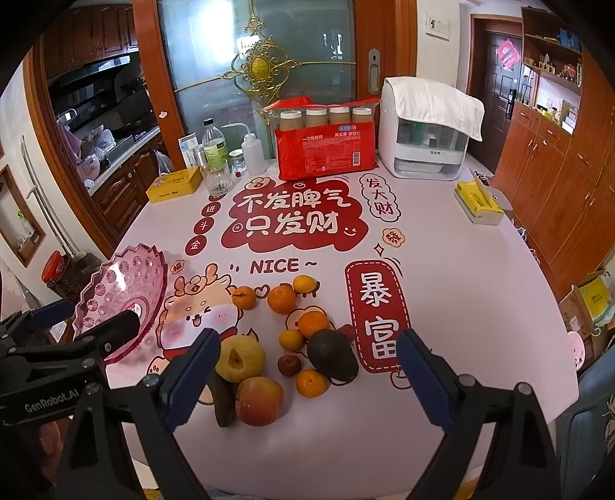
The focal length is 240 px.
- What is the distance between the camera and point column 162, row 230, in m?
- about 0.549 metres
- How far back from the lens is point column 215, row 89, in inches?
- about 22.4 inches
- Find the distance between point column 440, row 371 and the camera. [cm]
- about 7.5 centimetres
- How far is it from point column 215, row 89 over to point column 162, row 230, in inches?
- about 19.4 inches
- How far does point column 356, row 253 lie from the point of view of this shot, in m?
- about 0.450 metres
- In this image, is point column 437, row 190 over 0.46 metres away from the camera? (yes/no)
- yes
